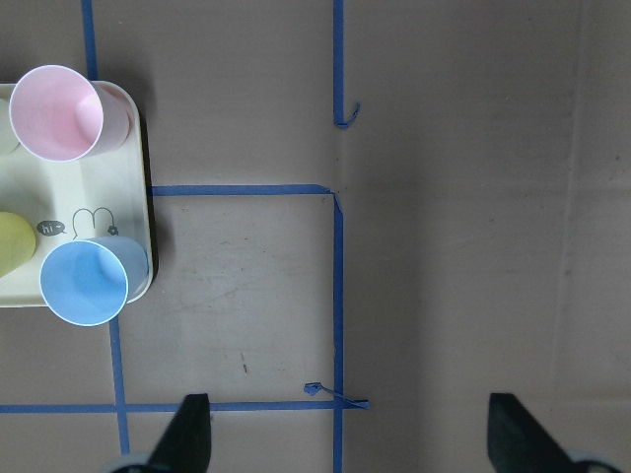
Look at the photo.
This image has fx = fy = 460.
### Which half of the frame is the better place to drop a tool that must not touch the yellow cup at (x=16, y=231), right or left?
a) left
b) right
b

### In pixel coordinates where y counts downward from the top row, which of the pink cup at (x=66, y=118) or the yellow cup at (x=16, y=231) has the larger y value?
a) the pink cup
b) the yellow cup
b

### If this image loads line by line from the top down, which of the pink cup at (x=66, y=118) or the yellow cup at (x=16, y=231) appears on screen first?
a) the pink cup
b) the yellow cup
a

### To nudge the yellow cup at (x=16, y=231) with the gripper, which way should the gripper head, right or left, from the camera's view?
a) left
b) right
a

